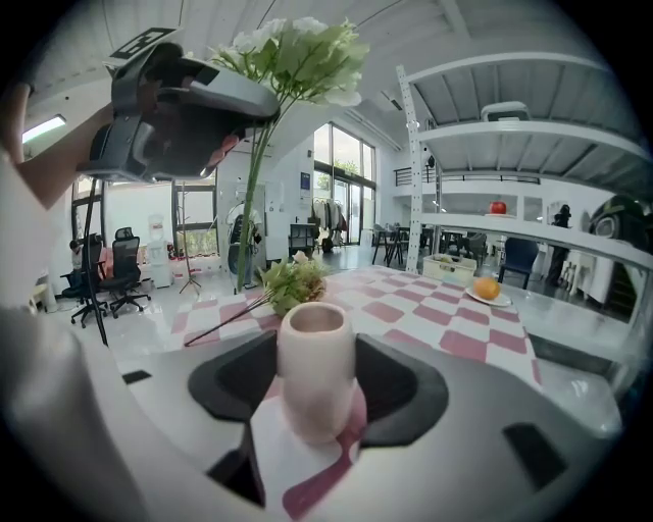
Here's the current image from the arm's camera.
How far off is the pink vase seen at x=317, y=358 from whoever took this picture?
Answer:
~2.8 in
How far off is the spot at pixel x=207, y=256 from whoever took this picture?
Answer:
~117.4 in
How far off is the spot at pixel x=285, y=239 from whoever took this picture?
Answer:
~126.5 in
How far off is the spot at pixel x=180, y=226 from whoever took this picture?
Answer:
~99.0 in
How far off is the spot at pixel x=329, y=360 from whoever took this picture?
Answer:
~2.9 in
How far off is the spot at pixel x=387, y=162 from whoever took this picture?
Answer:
~203.2 in
